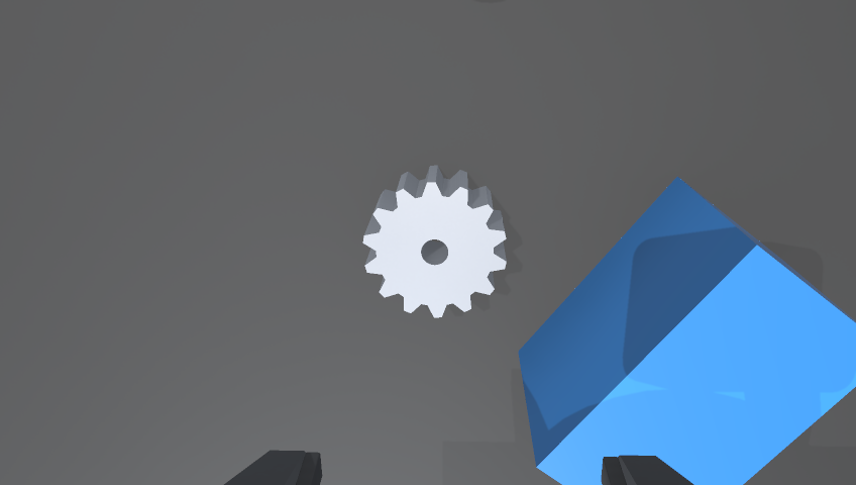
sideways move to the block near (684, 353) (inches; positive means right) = +2.1
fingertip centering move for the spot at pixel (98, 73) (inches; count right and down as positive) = -4.3, -1.3
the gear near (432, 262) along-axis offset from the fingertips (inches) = 4.3
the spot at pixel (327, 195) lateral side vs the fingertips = left
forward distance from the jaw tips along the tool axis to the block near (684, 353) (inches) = 2.7
